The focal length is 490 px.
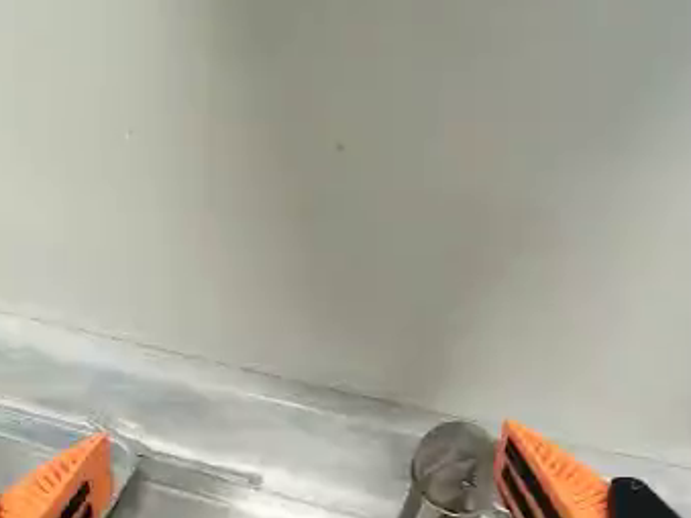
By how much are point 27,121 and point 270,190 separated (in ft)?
0.56

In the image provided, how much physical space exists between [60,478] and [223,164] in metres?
0.22

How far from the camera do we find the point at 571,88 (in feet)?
0.86

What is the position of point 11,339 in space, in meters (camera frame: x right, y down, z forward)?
(-0.311, 0.074, 0.420)

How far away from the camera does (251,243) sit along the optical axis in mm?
341

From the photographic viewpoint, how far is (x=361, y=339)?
0.37m

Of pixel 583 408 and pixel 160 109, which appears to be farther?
pixel 583 408

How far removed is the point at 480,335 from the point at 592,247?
3.52 inches

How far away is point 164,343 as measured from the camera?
0.41 meters

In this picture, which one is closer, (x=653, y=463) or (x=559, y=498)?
(x=559, y=498)

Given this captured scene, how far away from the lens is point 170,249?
356 millimetres

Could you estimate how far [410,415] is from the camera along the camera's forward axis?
1.282ft

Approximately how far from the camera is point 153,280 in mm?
375

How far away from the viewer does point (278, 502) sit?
1.325 feet

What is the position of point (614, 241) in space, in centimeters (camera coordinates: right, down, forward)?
(15.1, -0.8, 29.6)

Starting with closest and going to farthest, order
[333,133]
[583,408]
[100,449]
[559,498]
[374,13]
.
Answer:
[559,498], [100,449], [374,13], [333,133], [583,408]

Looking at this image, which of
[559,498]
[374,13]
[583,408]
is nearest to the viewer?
[559,498]

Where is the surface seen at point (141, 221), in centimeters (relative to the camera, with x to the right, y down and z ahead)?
(-14.8, -2.6, 34.9)

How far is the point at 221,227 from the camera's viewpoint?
339 millimetres

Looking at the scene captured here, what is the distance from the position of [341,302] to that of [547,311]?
135 mm

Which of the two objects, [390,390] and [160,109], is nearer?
[160,109]

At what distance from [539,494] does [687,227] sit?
0.675 ft

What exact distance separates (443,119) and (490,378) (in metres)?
0.19
